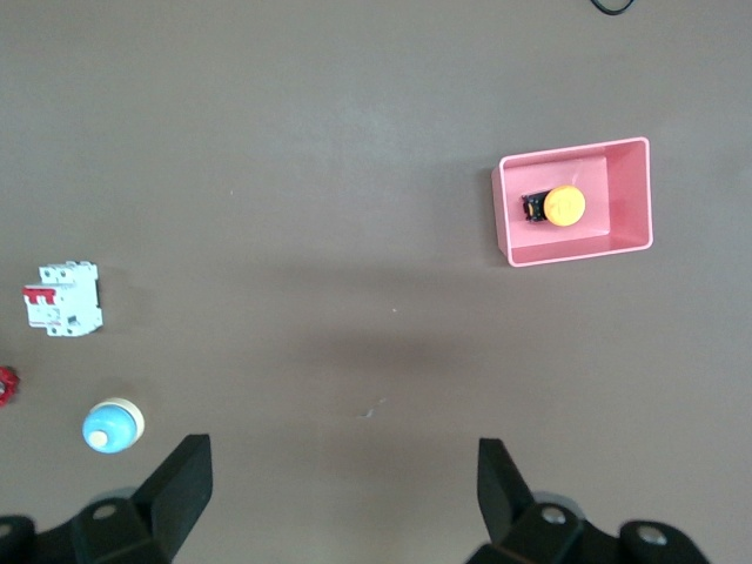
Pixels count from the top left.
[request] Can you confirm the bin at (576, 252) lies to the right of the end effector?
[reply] Yes.
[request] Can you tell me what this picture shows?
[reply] Two black gripper fingers reach over a plain grey surface holding a pink rectangular container with a yellow and black item in it, a white block-like device, a round blue and white object, and a red object at the left edge.
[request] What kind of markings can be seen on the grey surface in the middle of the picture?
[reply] It has darker smudgy patches and a few tiny pale specks.
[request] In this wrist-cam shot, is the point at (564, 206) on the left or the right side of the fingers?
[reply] right
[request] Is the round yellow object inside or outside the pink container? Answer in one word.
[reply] Inside
